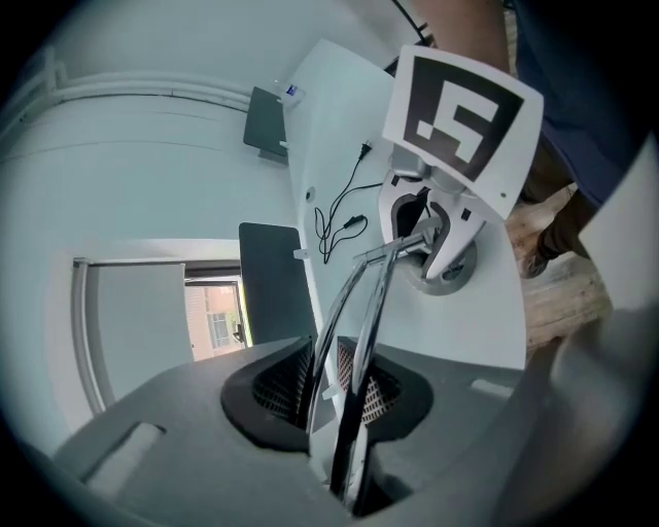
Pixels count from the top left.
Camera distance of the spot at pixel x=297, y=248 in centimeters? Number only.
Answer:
60.7
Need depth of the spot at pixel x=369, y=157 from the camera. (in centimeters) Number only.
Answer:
38.7
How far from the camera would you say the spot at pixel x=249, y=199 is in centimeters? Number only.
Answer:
62.5
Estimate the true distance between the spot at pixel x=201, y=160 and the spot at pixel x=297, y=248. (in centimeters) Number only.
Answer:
63.5
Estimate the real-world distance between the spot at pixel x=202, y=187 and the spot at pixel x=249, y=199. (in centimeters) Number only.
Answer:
21.1
